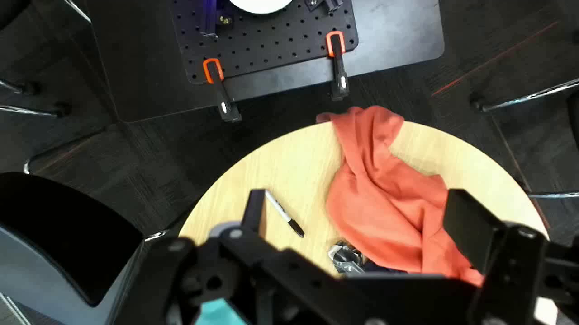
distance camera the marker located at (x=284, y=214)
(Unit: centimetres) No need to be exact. 73cm
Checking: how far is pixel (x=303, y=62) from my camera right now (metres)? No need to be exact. 0.66m
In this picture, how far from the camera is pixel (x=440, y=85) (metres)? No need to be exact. 1.53m
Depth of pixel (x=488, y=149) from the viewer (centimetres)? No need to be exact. 160cm
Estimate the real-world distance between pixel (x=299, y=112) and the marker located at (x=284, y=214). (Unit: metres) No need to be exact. 0.78m
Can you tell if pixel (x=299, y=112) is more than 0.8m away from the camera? Yes
